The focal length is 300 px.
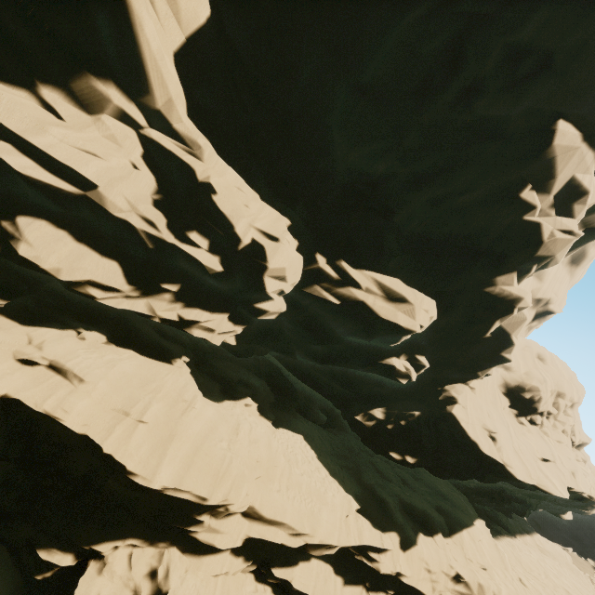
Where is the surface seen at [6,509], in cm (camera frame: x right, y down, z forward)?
(-974, 706, 994)

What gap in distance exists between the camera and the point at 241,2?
10.5 metres

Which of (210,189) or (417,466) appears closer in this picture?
(210,189)

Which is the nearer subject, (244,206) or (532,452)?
(244,206)

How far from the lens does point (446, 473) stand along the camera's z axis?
1606 centimetres

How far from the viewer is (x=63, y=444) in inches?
386

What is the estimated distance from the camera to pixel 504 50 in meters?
12.7

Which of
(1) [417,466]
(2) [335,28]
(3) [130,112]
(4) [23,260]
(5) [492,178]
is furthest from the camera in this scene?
(1) [417,466]

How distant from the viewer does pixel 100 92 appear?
836 centimetres

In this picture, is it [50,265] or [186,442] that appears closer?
[50,265]

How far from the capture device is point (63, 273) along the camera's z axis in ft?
29.2

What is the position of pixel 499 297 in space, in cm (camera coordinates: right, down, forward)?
(1130, 3, 1662)

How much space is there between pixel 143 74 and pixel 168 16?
2.03 m

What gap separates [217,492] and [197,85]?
14.3 meters

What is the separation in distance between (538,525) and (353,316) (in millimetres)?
75478

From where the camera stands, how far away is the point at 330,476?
655 inches

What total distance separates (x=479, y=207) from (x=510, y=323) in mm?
7407

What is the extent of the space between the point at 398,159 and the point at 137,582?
66.9 ft

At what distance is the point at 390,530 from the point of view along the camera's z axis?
50.4 ft

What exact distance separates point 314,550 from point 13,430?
39.5 feet

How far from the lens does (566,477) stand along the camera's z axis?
16.6 meters

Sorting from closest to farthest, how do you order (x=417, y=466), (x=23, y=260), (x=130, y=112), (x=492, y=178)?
(x=23, y=260)
(x=130, y=112)
(x=492, y=178)
(x=417, y=466)

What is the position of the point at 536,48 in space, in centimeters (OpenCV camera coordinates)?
(1022, -1062, 1270)
